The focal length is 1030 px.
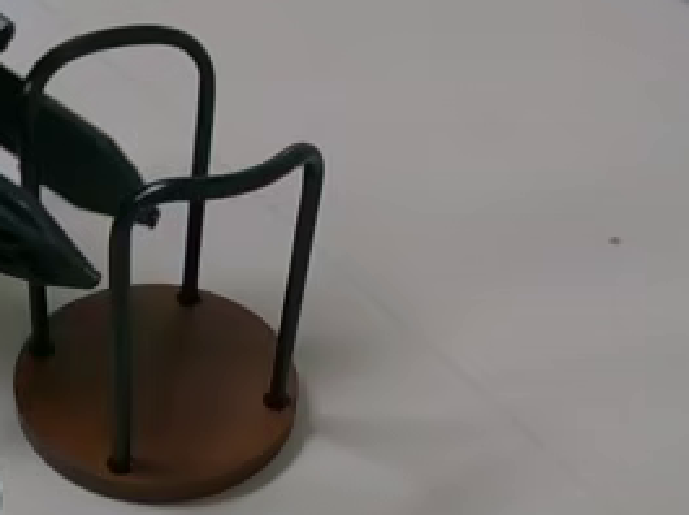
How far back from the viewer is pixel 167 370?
0.372 meters

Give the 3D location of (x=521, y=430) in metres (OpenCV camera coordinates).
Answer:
(0.065, 0.065, 0.386)

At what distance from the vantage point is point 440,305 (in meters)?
0.434

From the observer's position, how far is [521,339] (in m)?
0.424

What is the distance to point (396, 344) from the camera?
0.412 metres

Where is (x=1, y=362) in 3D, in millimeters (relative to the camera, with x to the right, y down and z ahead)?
(-128, 39, 372)

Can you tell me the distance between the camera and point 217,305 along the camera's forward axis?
405mm

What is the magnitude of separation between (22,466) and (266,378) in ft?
0.309

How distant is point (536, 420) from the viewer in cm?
39.1

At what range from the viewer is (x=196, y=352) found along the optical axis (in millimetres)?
382

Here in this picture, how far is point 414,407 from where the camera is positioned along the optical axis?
0.386 m

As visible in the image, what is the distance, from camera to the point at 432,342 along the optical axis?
41.7 centimetres

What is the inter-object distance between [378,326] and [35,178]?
0.151 meters

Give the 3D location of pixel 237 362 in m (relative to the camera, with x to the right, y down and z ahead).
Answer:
(-0.040, 0.040, 0.382)
